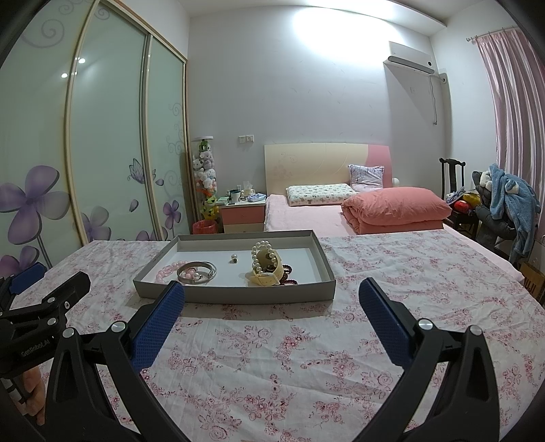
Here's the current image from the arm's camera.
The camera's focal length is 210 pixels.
range to the pink floral cloth at column 391, row 271:
0.3 m
nearer of pixel column 406, row 304 and the bed at column 337, row 213:
pixel column 406, row 304
distance camera to pixel column 190, row 96:
2.0 m
the yellow watch at column 268, row 275 compared to pixel column 411, row 124, nearer:
the yellow watch at column 268, row 275
distance camera to the shallow grey tray at column 235, row 294:
0.3 m
foreground pick, pixel column 322, row 89 vs pixel column 114, row 91:
pixel column 114, row 91
pixel column 277, row 156 camera distance:
2.2 m
distance from camera to pixel column 192, row 51:
1.8 m
